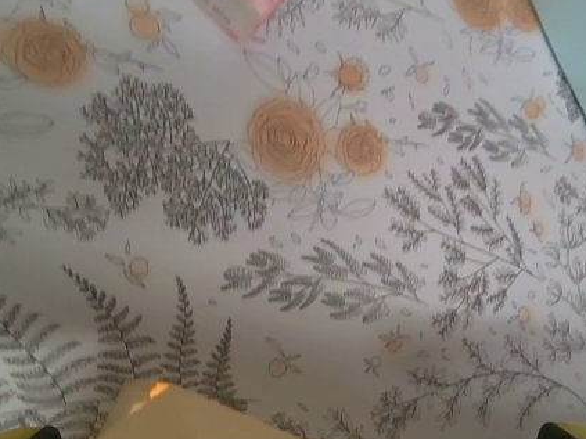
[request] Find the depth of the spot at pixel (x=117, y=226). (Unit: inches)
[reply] Roughly 8.3 inches.
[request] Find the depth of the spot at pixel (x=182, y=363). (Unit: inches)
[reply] Roughly 8.4 inches.
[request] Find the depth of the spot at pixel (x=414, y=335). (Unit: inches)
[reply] Roughly 10.6 inches.
